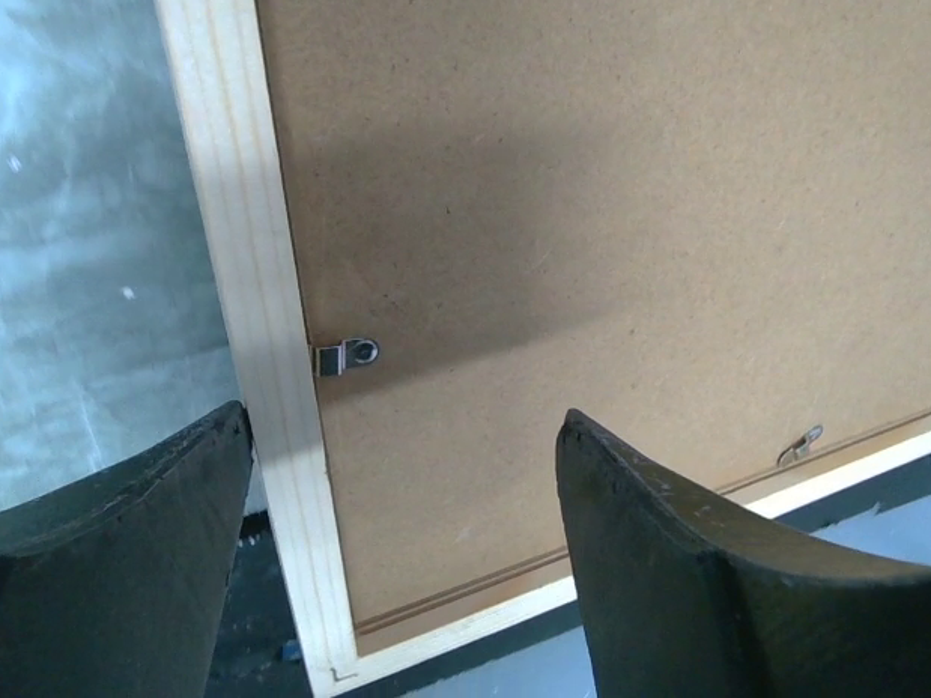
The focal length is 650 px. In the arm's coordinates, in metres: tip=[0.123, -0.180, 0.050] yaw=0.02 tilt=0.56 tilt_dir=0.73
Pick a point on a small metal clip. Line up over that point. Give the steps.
Small metal clip: pixel (354, 352)
Spot straight below the gripper: (361, 351)
Gap right in the image ≈ -0.002 m
Gap up in the image ≈ 0.000 m
Image right, in the arm's axes = (cos(yaw), sin(yaw)) = (cos(0.02), sin(0.02)) = (1.000, 0.020)
Image up, in the arm's axes = (-sin(yaw), cos(yaw)) = (-0.020, 1.000)
Move = gap right × image right + gap up × image up = -0.002 × (1.000, 0.020) + 0.000 × (-0.020, 1.000) = (-0.002, 0.000) m
New position = tip + move = (0.123, -0.180) + (-0.002, 0.000) = (0.121, -0.180) m
Distance to move = √((-0.002)² + 0.000²) = 0.002 m
Already lined up (within 0.02 m)? 0.002 < 0.02, so yes
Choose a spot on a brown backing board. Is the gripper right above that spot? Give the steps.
Brown backing board: pixel (677, 205)
Spot straight below the gripper: (361, 351)
Gap right in the image ≈ 0.101 m
Gap up in the image ≈ 0.028 m
Image right, in the arm's axes = (cos(yaw), sin(yaw)) = (cos(0.02), sin(0.02)) = (1.000, 0.020)
Image up, in the arm's axes = (-sin(yaw), cos(yaw)) = (-0.020, 1.000)
Move = gap right × image right + gap up × image up = 0.101 × (1.000, 0.020) + 0.028 × (-0.020, 1.000) = (0.100, 0.030) m
New position = tip + move = (0.123, -0.180) + (0.100, 0.030) = (0.223, -0.150) m
Distance to move = √(0.100² + 0.030²) = 0.104 m
Lined up (within 0.02 m)? 0.104 ≥ 0.02, so no
